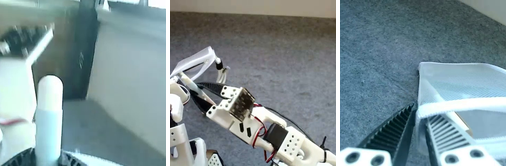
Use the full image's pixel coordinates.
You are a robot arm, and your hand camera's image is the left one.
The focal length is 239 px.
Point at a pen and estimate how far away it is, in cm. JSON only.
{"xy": [48, 127], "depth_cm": 11.3}
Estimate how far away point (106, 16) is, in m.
0.65
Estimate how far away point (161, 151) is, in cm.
59.1
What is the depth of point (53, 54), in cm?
70.0
